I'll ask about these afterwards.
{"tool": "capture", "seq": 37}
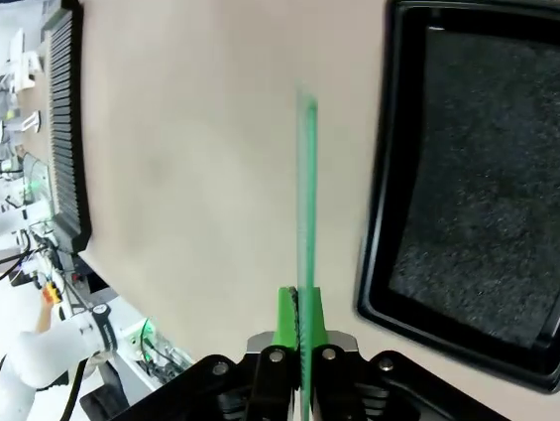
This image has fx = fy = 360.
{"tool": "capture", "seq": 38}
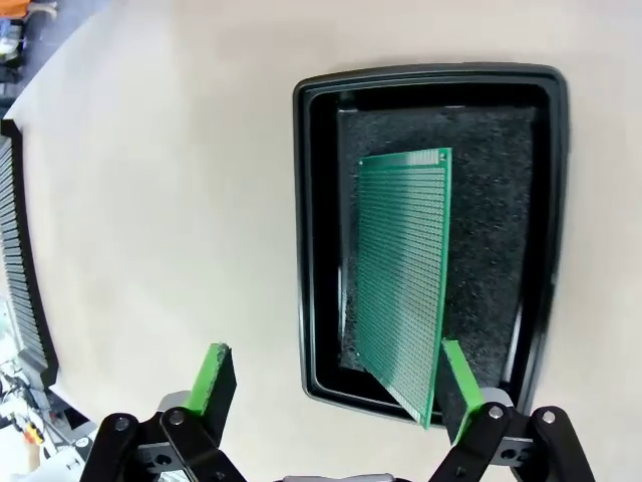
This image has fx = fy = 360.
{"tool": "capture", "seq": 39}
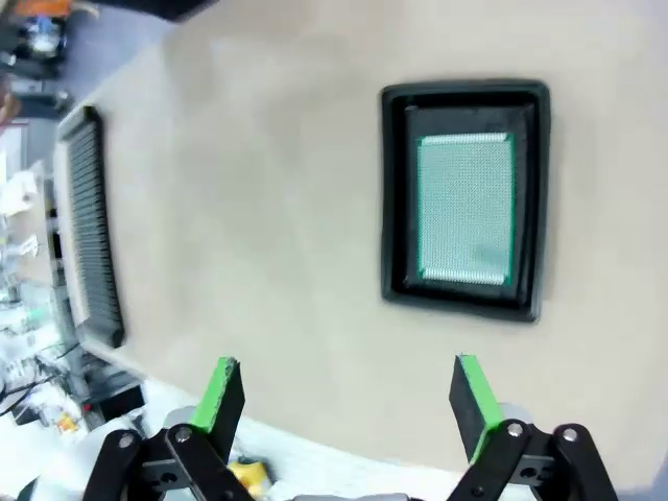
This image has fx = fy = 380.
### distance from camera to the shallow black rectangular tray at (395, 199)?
31.2 centimetres

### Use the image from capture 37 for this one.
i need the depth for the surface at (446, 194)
17.9 centimetres

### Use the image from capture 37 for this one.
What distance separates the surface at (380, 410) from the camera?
9.2 centimetres

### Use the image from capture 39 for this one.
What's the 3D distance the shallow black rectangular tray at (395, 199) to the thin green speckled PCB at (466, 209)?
6.0 centimetres

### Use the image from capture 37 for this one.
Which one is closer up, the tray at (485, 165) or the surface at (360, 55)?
the tray at (485, 165)

